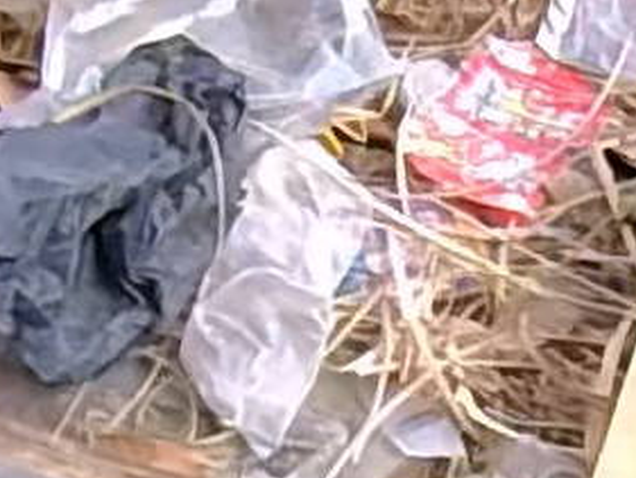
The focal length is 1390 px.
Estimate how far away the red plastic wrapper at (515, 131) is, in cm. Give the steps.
Edges: (547, 56), (447, 200)
Physical size ≈ 11.4 cm
Size in pixels = sqrt((547 - 447)^2 + (200 - 56)^2) = 175 px
Depth = focal length * physical size / size in pixels = 1390 * 11.4 / 175 = 90.5 cm
